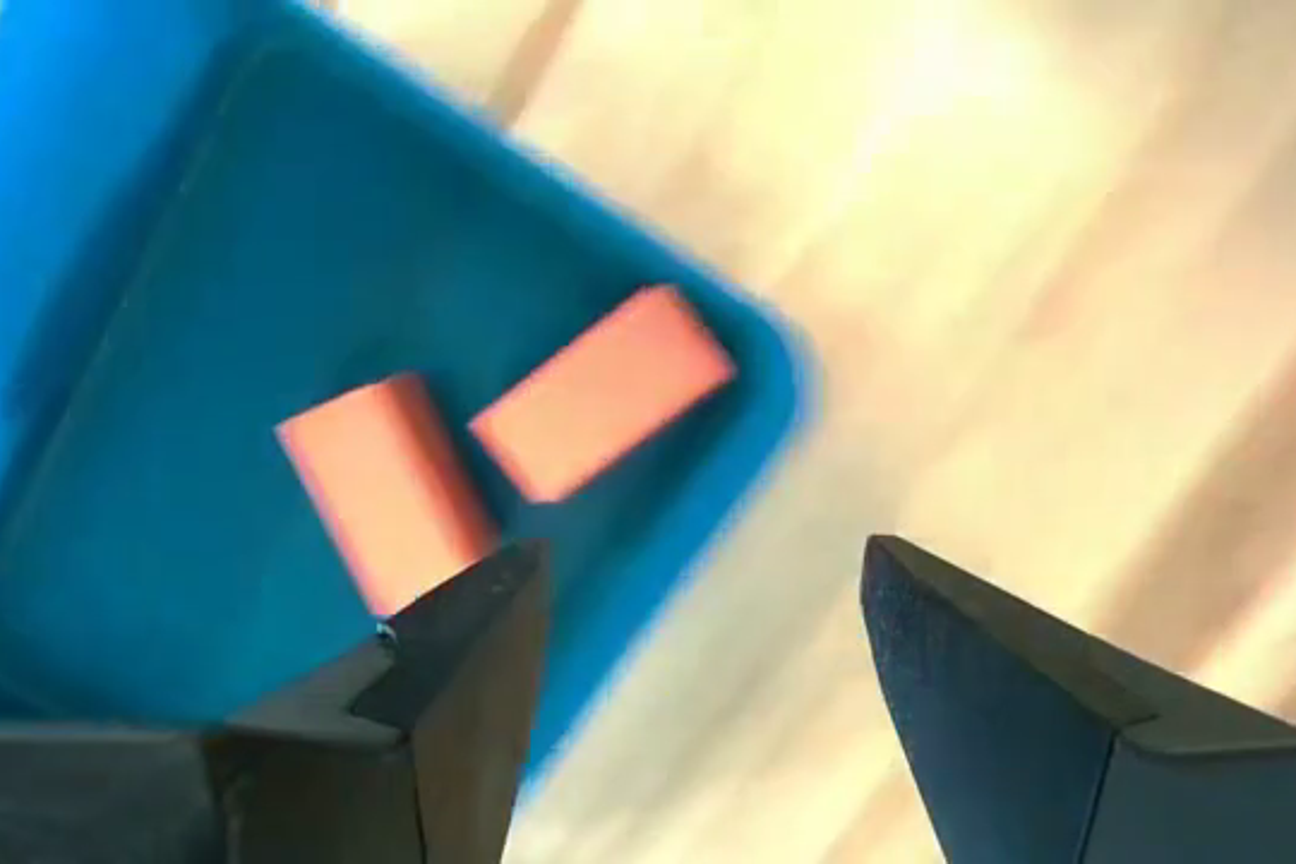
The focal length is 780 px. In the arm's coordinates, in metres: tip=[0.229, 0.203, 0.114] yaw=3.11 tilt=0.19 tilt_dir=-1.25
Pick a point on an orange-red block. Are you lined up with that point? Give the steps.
Orange-red block: pixel (370, 452)
Going straight down, the gripper lands at: (716, 451)
Error right in the picture ~ -0.092 m
Error up in the picture ~ -0.001 m
Picture right, in the arm's axes = (cos(yaw), sin(yaw)) = (cos(3.11), sin(3.11)) = (-1.000, 0.032)
Picture up, in the arm's axes = (-sin(yaw), cos(yaw)) = (-0.032, -1.000)
Move = error right * picture right + error up * picture up = -0.092 * (-1.000, 0.032) + (-0.001) * (-0.032, -1.000) = (0.092, -0.002) m
Target = tip + move = (0.229, 0.203) + (0.092, -0.002) = (0.321, 0.201) m
Length of the move = sqrt(0.092**2 + (-0.002)**2) = 0.092 m
Lined up (within 0.02 m)? 0.092 >= 0.02, so no
